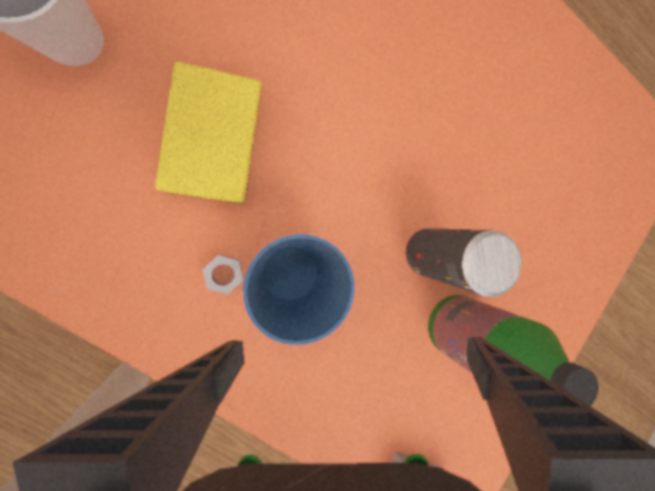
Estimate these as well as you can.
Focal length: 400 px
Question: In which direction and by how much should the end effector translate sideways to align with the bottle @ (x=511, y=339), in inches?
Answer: 4.6 to the right

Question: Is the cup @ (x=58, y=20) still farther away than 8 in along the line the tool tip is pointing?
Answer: No

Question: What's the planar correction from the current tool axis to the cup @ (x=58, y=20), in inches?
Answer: 8.3 to the left, then 6.4 up

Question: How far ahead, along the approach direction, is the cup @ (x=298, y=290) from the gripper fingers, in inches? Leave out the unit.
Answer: 9.1

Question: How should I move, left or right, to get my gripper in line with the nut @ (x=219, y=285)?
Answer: left

